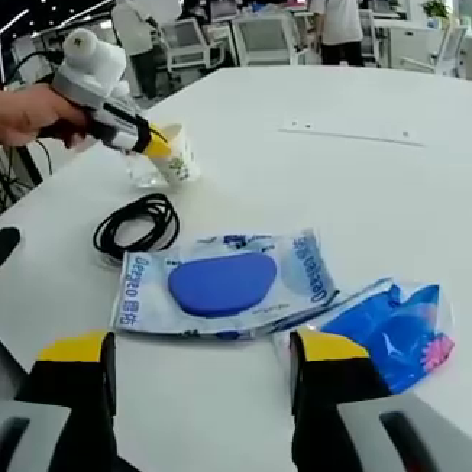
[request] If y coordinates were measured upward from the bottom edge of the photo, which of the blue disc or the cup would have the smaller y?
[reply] The blue disc.
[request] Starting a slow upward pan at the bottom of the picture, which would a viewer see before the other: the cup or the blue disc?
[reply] The blue disc.
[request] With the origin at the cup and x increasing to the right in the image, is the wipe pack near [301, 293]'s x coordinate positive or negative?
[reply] Positive.
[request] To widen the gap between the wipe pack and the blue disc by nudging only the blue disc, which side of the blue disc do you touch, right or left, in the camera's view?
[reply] Right.
